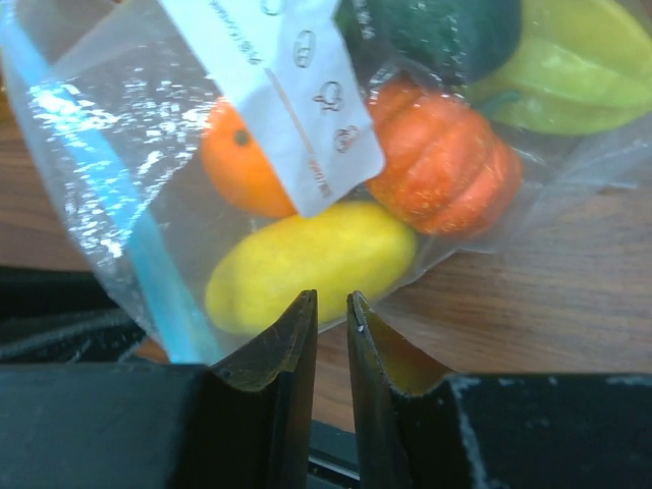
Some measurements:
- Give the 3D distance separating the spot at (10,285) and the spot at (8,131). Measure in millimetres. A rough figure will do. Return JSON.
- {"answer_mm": 255}
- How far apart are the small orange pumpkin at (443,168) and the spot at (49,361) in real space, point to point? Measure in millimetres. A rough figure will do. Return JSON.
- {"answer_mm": 180}
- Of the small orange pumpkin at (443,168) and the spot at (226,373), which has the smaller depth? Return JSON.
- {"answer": "spot at (226,373)"}
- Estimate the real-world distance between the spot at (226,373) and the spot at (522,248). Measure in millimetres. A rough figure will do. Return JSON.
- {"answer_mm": 188}
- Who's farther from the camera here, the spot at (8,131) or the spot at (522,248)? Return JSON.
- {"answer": "spot at (8,131)"}
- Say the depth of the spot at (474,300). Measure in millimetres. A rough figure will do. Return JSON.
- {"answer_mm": 226}
